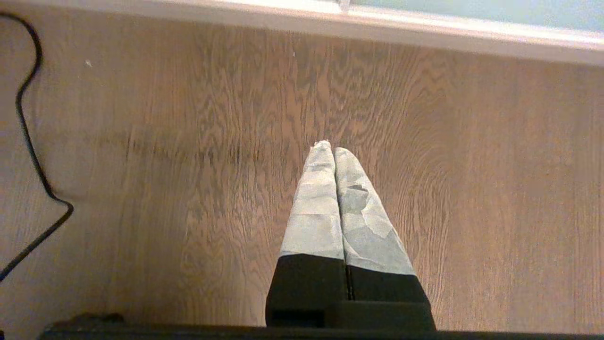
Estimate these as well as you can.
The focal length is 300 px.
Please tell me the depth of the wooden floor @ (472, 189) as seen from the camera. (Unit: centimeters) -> 62.5 centimeters or so.
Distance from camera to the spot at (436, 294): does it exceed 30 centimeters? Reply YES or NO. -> YES
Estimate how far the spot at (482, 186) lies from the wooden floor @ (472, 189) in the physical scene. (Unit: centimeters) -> Straight line: 2.1 centimeters.
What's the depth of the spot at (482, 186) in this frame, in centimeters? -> I'd estimate 62.6 centimeters.
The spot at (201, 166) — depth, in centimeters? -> 60.2 centimeters.
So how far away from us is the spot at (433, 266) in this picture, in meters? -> 0.613 meters, roughly.
